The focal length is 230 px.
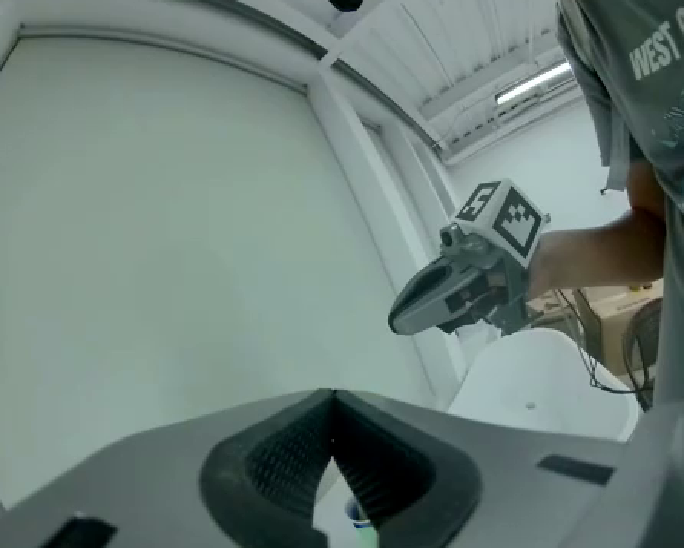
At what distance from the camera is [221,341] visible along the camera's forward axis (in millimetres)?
525

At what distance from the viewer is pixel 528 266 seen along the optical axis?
20.3cm

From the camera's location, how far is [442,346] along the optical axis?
114.4cm

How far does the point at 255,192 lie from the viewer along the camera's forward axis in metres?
0.774

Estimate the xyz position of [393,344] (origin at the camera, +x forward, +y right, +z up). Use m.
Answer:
(1.075, 0.249, -0.339)

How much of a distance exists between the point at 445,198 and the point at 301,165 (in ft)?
7.231

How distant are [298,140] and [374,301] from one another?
915 mm

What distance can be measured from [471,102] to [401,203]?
7.722 ft

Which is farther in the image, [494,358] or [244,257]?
[494,358]

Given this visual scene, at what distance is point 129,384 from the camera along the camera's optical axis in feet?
1.111

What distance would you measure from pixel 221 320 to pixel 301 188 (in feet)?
2.227

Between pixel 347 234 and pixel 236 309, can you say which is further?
pixel 347 234

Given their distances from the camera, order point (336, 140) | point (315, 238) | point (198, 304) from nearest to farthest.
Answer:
point (198, 304)
point (315, 238)
point (336, 140)

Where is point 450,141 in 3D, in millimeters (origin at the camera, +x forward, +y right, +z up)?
(3262, 1734, 2114)

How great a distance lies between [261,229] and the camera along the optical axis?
74.5 cm

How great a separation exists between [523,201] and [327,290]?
2.434 ft

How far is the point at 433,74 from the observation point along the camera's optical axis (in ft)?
6.469

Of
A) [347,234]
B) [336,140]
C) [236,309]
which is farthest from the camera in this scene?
[336,140]

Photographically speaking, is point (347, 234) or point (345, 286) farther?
point (347, 234)

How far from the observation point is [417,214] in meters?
2.087

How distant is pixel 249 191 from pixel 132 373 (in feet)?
2.131

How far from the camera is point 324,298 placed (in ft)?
2.803

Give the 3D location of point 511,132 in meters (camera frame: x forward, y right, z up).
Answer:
(2.811, 2.606, 2.174)
